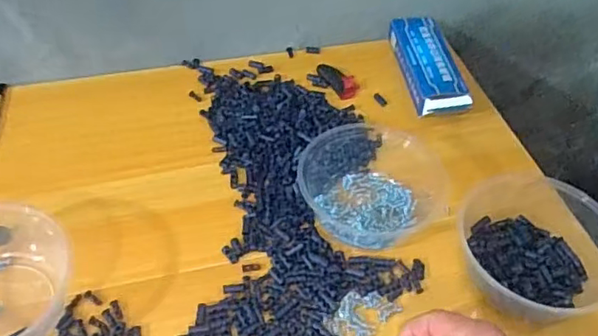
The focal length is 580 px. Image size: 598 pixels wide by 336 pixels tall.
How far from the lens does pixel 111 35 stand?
2.178 ft

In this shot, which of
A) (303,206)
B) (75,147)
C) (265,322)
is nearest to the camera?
(265,322)

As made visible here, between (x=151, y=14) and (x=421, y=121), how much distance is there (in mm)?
329

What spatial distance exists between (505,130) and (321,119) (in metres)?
0.21

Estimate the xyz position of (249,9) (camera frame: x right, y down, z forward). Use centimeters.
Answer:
(-5.8, -18.7, 68.4)

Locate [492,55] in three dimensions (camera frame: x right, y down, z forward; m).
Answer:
(0.280, -0.163, 0.839)

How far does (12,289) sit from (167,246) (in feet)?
0.45

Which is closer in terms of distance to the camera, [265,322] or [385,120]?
[265,322]

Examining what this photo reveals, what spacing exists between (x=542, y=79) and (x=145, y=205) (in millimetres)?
636

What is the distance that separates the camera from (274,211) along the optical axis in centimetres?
56.3

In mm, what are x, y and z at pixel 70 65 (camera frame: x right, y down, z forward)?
(-272, -122, 689)

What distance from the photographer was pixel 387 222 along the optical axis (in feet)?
1.83

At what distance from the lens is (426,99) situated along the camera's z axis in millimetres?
654

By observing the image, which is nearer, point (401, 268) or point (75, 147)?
point (401, 268)

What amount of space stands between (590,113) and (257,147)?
24.52 inches

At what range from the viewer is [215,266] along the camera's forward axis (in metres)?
0.53

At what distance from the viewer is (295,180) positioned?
583mm

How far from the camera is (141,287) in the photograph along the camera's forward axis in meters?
0.51

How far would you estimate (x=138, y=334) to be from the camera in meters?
0.48

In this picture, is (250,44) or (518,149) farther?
(250,44)

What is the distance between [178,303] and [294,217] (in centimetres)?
13.5

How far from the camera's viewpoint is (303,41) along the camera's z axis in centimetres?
74.3

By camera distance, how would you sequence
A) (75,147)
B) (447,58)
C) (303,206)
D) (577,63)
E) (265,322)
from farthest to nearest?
(577,63) > (447,58) > (75,147) > (303,206) > (265,322)
